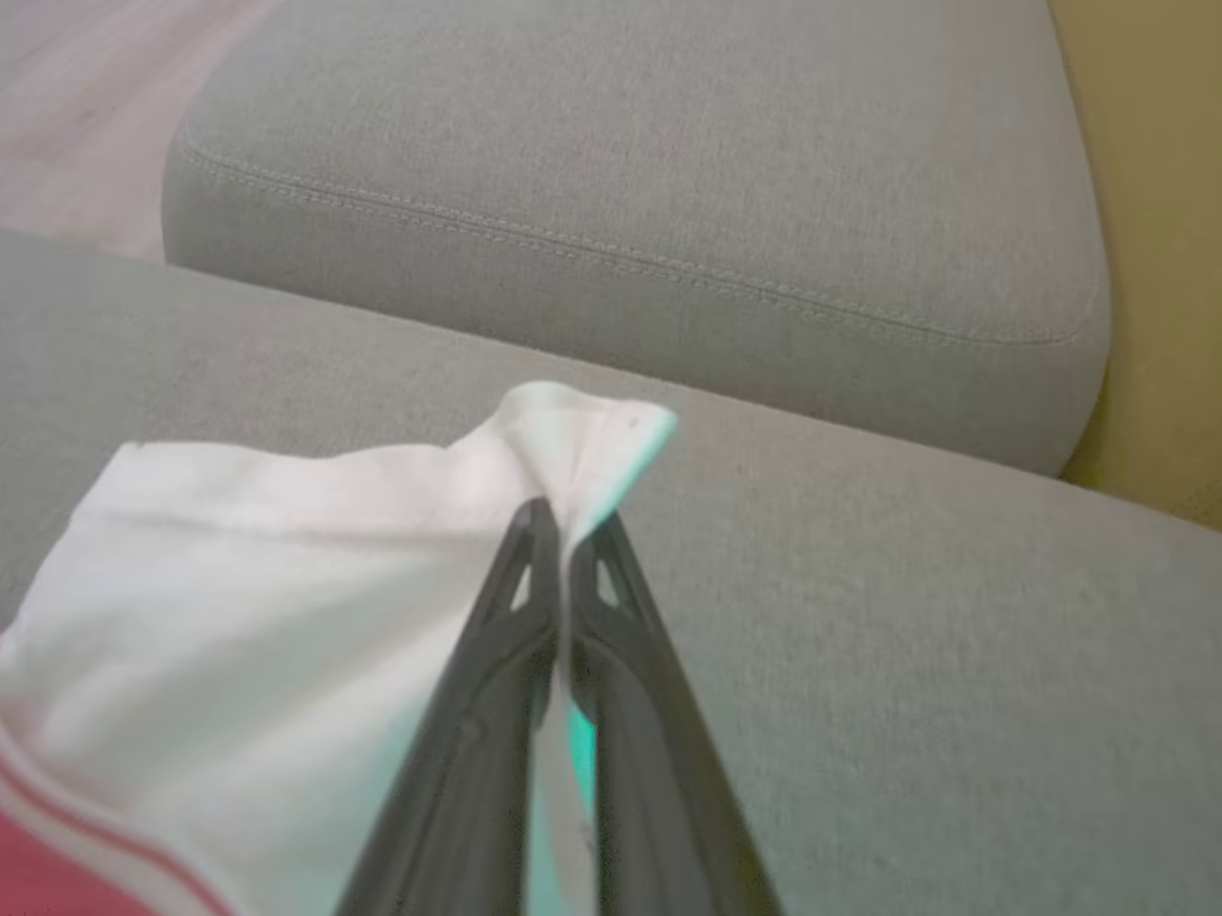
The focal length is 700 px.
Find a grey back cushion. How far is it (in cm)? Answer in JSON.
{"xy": [645, 131], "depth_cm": 38.1}
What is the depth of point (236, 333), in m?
0.276
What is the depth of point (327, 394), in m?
0.256
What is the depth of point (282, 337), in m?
0.278
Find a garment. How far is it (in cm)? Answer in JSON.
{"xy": [138, 761], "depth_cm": 16.5}
